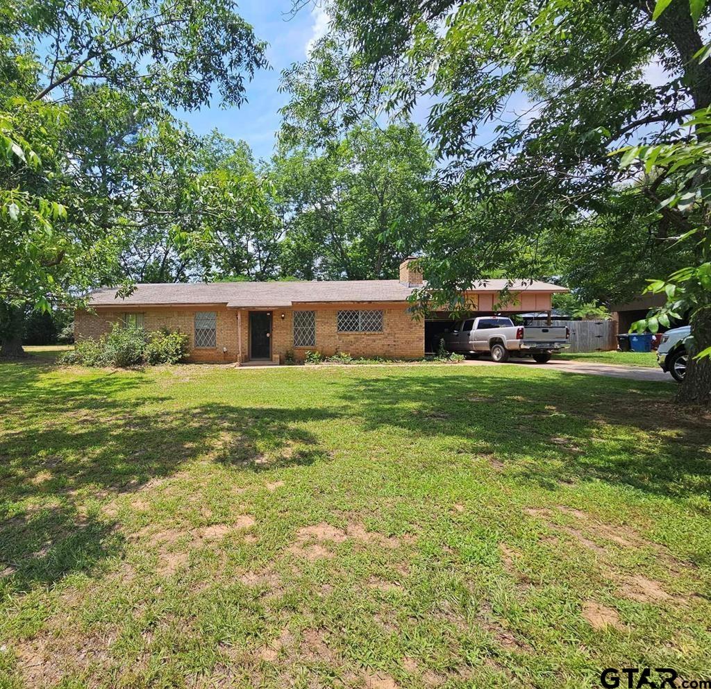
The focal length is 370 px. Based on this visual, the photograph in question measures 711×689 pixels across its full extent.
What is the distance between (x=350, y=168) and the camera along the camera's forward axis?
27484 millimetres

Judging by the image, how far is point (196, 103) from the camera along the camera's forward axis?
6105 millimetres

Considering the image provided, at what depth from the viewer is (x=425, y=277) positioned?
19.0ft

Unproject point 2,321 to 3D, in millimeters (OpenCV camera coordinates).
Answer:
(-15773, -1024, 16469)

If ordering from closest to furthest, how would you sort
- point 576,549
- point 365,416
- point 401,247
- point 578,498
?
point 576,549 < point 578,498 < point 401,247 < point 365,416

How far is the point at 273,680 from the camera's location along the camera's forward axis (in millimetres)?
1656

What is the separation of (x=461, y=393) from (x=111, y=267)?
1131 cm

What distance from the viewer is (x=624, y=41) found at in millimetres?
5137

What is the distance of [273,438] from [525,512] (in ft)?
10.9

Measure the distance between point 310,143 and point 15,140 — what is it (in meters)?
5.02

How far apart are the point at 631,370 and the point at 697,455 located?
31.2 ft

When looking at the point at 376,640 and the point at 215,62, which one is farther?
the point at 215,62

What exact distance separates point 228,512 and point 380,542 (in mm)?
1346

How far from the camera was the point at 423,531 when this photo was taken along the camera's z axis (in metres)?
2.82

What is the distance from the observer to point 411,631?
1.91 m

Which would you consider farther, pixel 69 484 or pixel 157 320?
pixel 157 320

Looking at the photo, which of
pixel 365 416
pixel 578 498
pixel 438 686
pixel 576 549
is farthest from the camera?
pixel 365 416

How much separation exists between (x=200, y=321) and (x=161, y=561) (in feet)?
46.5

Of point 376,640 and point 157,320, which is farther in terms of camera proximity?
point 157,320

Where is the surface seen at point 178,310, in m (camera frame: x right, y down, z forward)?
(-7.40, -1.42, 15.37)

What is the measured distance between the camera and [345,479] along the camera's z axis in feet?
12.4

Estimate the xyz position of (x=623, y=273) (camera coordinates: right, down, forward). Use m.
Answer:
(7.54, -1.99, 10.36)

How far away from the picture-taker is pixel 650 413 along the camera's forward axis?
6.39 metres
